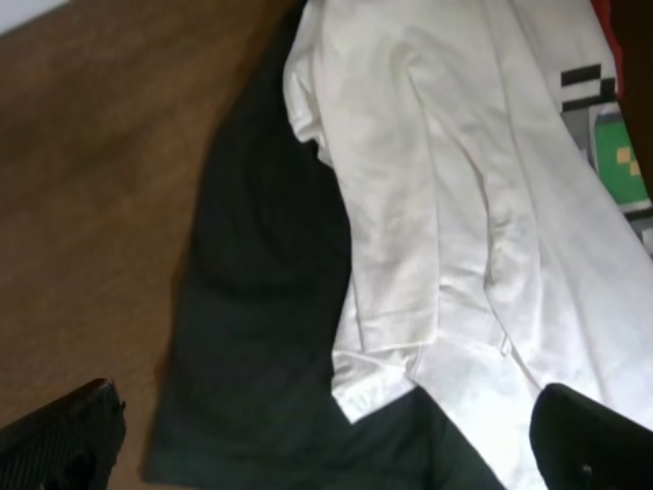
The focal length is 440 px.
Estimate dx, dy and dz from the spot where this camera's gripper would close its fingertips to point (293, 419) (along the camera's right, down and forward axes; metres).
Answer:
(-0.021, 0.074, 0.179)

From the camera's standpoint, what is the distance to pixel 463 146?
0.891 ft

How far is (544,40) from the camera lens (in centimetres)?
27.1

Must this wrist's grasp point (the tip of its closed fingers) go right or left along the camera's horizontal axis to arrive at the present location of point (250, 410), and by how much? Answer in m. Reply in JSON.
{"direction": "left", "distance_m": 0.047}

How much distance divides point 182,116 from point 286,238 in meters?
0.11

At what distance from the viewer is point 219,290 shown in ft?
0.93

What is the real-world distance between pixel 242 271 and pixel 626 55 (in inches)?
12.59

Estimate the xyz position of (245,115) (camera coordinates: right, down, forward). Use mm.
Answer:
(-54, -87, 296)

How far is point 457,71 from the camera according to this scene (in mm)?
270

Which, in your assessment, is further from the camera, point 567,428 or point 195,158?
point 195,158

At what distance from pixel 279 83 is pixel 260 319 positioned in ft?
0.52

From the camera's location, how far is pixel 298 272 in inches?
11.23

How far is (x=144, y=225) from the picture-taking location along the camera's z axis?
0.29 m

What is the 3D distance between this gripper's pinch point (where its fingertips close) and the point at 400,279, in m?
0.18

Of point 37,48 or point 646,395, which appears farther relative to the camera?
point 37,48

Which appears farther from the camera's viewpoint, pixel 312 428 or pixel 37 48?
pixel 37 48

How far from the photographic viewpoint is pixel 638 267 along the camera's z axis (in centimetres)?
26.8

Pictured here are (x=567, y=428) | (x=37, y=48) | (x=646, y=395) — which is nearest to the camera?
(x=567, y=428)

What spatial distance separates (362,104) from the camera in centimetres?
27.4

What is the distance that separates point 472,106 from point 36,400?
32.4 cm

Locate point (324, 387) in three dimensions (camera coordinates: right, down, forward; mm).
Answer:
(-1, 89, 277)

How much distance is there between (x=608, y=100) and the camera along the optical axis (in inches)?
10.77

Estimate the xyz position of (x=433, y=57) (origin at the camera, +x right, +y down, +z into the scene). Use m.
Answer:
(0.066, -0.115, 0.271)

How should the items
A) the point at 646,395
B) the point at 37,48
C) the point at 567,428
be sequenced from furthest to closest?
the point at 37,48 > the point at 646,395 > the point at 567,428

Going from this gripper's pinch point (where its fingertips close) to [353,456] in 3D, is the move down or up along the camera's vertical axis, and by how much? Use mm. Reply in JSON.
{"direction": "down", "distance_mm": 97}

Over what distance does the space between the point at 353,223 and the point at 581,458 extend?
214 millimetres

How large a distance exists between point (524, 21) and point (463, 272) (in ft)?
0.53
